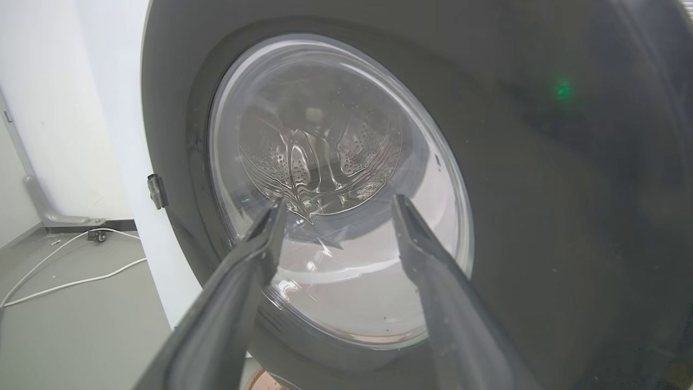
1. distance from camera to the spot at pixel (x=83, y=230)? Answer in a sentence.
Relative to the camera, the spot at pixel (x=83, y=230) sits at a depth of 38.3 inches.
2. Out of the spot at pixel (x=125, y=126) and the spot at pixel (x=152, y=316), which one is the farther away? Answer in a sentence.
As for the spot at pixel (x=125, y=126) and the spot at pixel (x=152, y=316), the farther away is the spot at pixel (x=152, y=316).
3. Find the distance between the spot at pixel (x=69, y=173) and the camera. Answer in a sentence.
The depth of the spot at pixel (x=69, y=173) is 35.6 inches.
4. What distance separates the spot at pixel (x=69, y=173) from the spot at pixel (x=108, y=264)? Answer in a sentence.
The actual distance between the spot at pixel (x=69, y=173) and the spot at pixel (x=108, y=264) is close to 14.4 inches.
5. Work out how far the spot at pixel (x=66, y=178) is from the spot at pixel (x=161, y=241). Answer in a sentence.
Going straight from the spot at pixel (x=66, y=178) to the spot at pixel (x=161, y=241) covers 34.0 inches.
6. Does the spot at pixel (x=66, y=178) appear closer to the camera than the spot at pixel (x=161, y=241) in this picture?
No.
